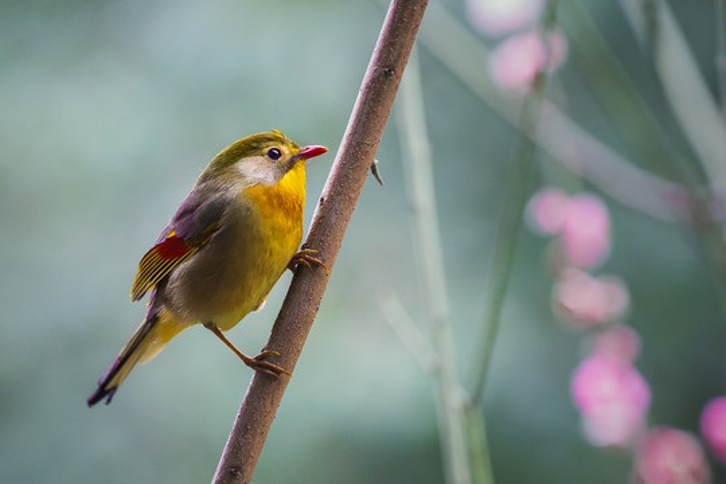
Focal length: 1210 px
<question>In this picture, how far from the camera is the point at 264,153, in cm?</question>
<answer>Approximately 46.7 cm</answer>
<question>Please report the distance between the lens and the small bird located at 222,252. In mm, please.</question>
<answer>Approximately 460 mm</answer>
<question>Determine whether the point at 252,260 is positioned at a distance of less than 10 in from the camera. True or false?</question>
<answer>False</answer>
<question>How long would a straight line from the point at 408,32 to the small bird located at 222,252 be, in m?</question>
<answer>Approximately 0.112 m</answer>
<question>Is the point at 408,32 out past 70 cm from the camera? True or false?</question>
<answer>False</answer>
